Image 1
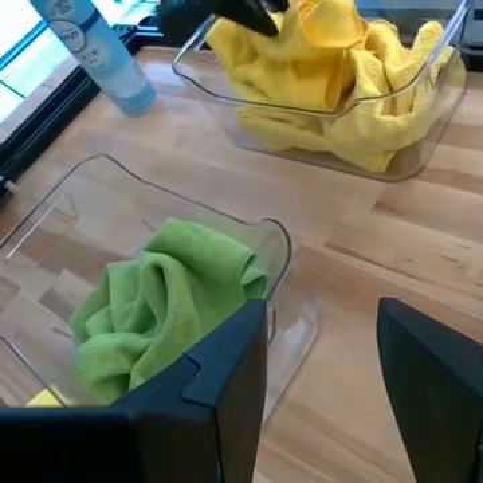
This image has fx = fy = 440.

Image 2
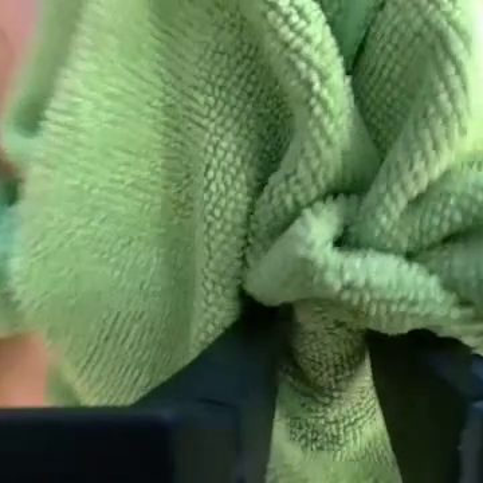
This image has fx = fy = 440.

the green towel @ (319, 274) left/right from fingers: left 5 millimeters
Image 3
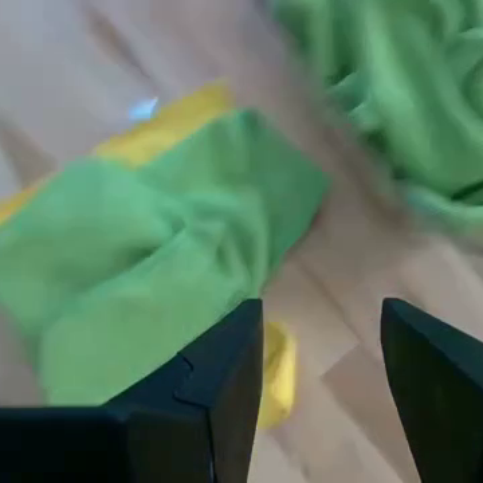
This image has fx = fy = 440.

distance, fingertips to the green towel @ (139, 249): 186 millimeters
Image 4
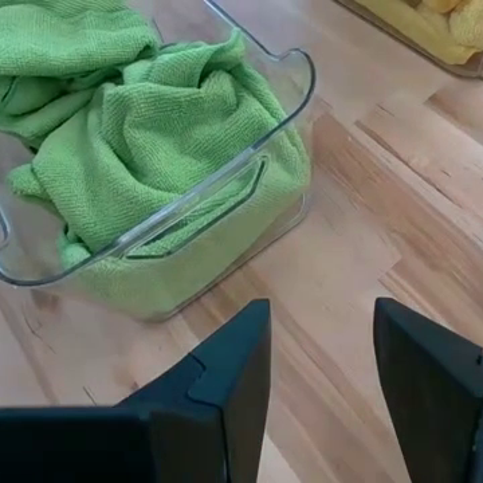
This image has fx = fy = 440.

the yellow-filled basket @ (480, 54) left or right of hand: right
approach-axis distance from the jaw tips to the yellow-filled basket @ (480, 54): 242 millimeters
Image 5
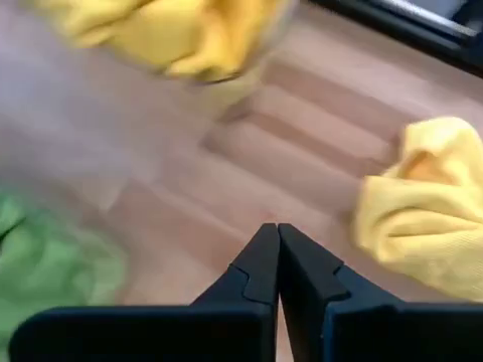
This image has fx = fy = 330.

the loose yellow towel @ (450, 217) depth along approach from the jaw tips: 133 millimeters
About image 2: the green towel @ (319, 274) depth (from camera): 68 millimeters
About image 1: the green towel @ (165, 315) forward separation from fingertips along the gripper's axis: 176 millimeters
